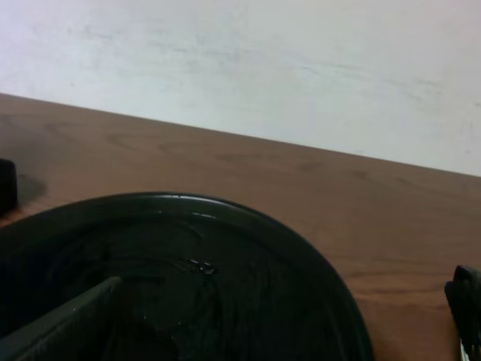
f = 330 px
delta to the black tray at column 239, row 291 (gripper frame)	4.0 cm to the left, then 15.3 cm down, then 16.4 cm forward.
